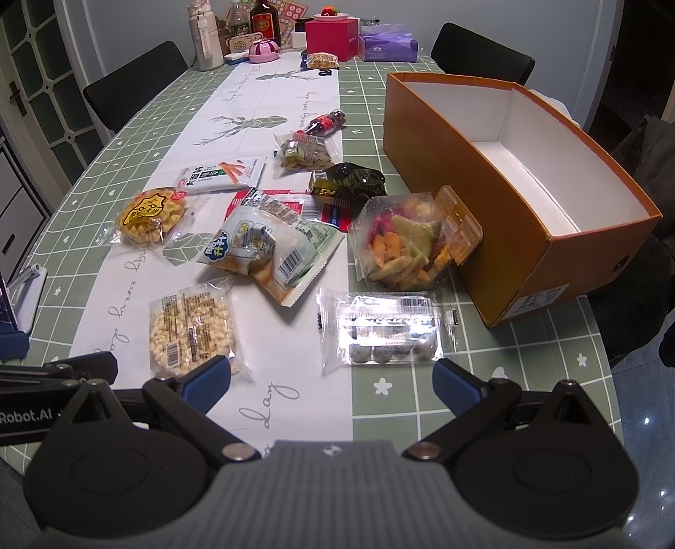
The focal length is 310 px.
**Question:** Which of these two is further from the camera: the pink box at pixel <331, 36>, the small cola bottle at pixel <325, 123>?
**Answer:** the pink box

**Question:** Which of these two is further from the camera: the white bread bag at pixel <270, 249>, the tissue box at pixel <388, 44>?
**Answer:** the tissue box

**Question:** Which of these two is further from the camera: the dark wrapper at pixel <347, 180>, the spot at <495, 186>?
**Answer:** the dark wrapper at pixel <347, 180>

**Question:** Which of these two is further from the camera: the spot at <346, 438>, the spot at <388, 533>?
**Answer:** the spot at <346, 438>

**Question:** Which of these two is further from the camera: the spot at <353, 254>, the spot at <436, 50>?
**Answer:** the spot at <436, 50>

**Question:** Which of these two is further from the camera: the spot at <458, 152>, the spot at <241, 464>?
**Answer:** the spot at <458, 152>

